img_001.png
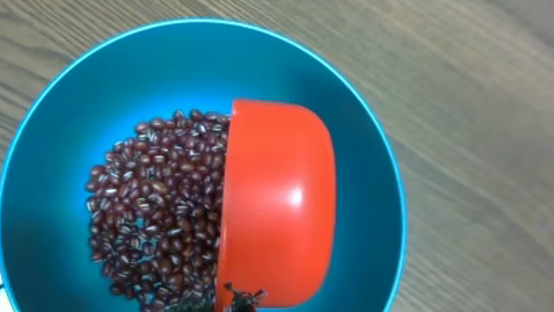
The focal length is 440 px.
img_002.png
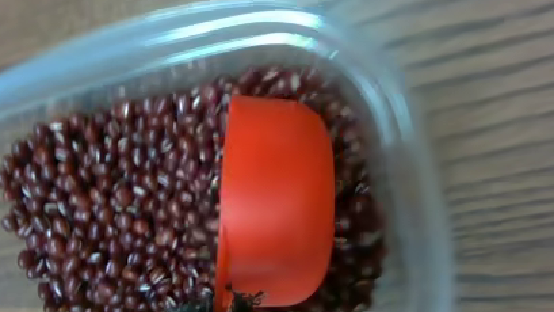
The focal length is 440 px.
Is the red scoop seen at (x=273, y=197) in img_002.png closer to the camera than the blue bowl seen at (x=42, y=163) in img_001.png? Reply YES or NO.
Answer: YES.
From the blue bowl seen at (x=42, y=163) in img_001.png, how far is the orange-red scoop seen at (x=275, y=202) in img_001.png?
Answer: 12.0 centimetres.
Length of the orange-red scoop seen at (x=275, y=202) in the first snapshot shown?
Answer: 5.7 centimetres.
